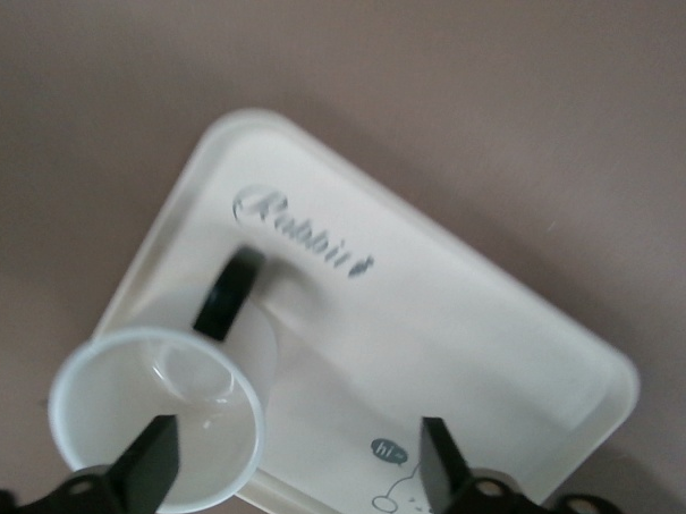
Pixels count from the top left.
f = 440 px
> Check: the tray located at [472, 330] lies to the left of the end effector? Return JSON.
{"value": false}
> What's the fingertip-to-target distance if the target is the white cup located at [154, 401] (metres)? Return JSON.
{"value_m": 0.132}
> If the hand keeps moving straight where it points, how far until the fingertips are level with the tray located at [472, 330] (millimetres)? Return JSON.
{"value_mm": 105}
